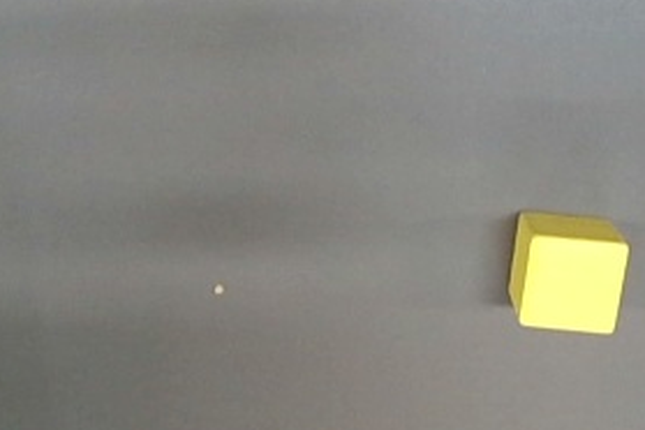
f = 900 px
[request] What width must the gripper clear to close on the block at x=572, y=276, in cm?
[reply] Approximately 5.9 cm
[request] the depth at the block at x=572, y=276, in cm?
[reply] Approximately 45.6 cm
